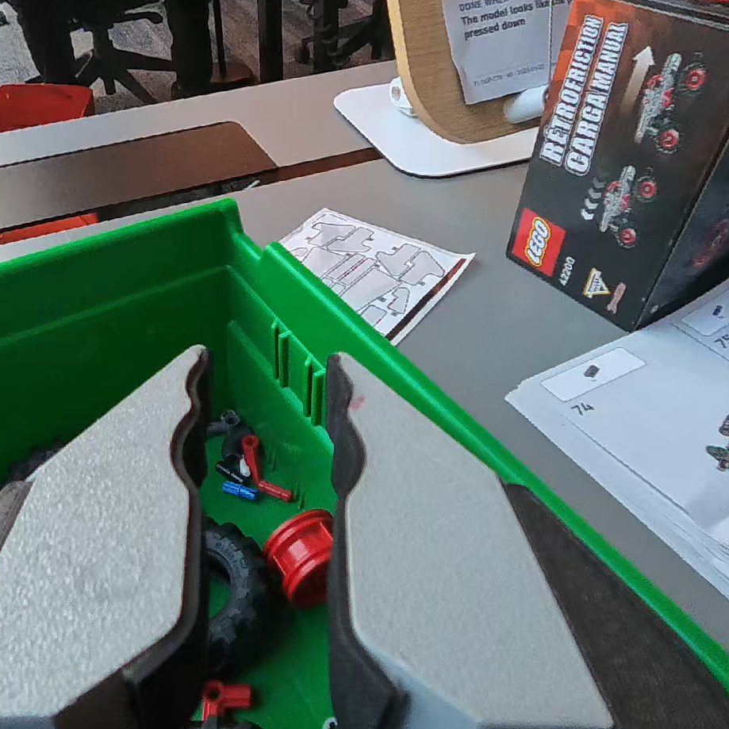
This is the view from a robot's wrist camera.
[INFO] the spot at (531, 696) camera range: 6.6 cm
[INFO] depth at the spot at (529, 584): 8.0 cm
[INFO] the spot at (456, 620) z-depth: 7.4 cm
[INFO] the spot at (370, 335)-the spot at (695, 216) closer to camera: the spot at (370, 335)
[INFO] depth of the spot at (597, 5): 31.7 cm
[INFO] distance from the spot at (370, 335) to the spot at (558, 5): 31.0 cm
